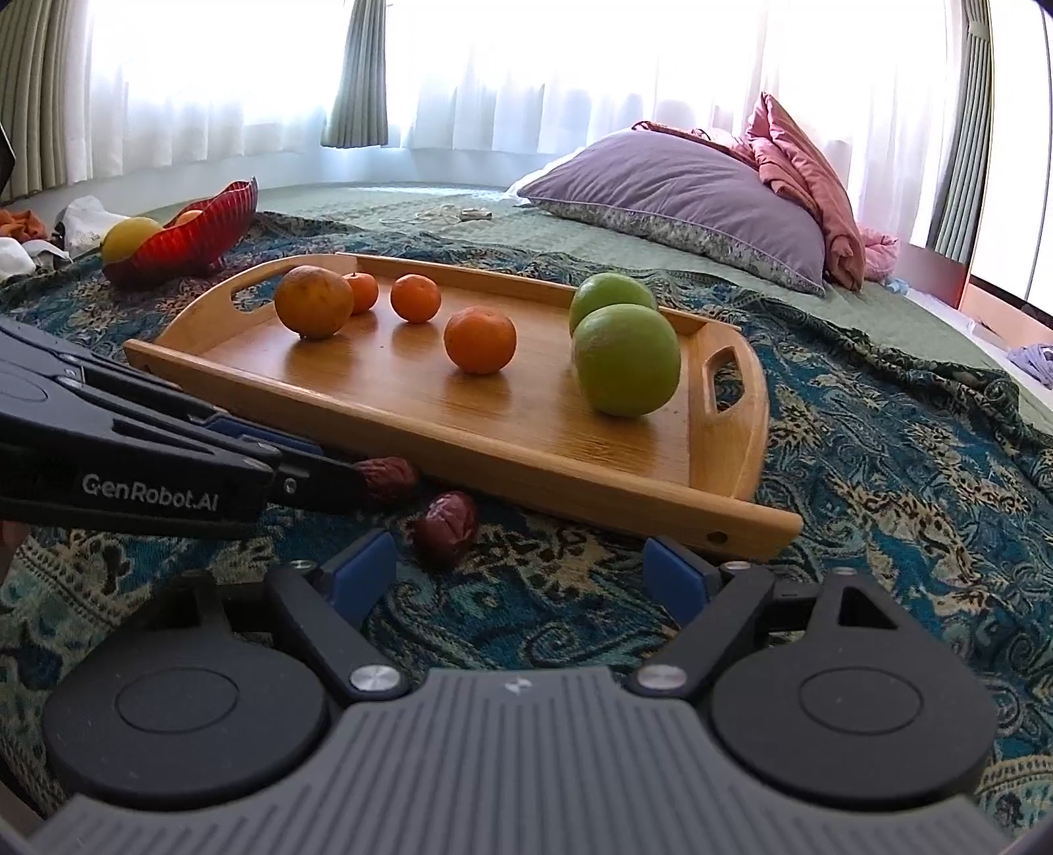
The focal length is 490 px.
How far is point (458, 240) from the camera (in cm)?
63.0
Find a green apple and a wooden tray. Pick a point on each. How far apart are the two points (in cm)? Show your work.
Green apple: pixel (626, 348), depth ≈ 22.1 cm
Wooden tray: pixel (382, 414), depth ≈ 19.2 cm
Offset in the image plane ≈ 10.8 cm
Depth offset = 22.1 − 19.2 = 2.9 cm
Total distance = √(offset in the image plane² + depth offset²) = √(10.8² + 2.9²) = 11.2 cm
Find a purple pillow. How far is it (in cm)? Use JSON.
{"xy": [682, 194], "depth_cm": 82.8}
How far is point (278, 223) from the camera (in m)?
0.62
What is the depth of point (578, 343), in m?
0.24
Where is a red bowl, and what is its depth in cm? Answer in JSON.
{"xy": [191, 247], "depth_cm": 39.5}
